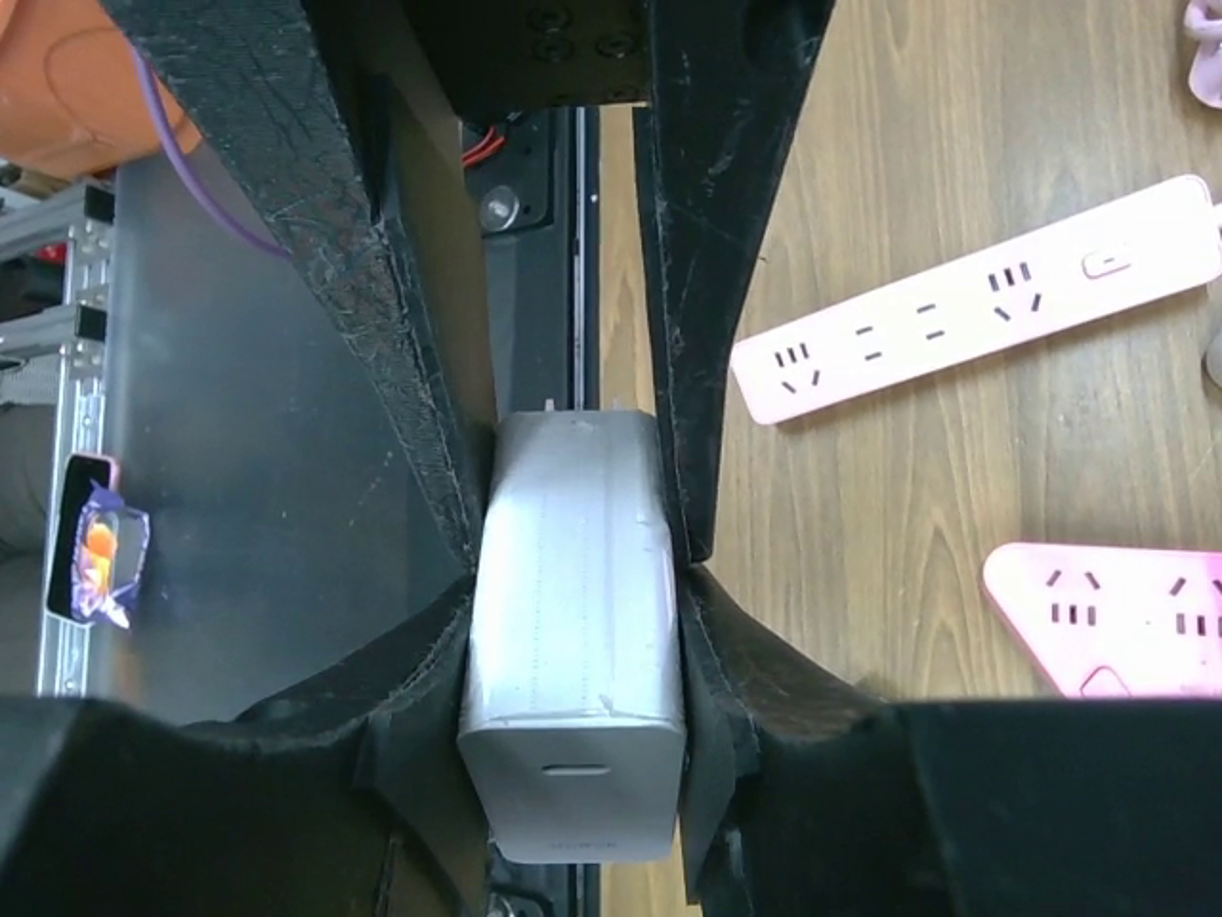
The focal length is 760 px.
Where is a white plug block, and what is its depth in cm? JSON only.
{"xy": [569, 736], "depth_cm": 9.6}
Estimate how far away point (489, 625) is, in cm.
10.5
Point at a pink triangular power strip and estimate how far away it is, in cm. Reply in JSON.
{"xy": [1121, 621], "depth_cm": 29.1}
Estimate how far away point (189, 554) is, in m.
0.627
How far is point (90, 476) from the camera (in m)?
0.684
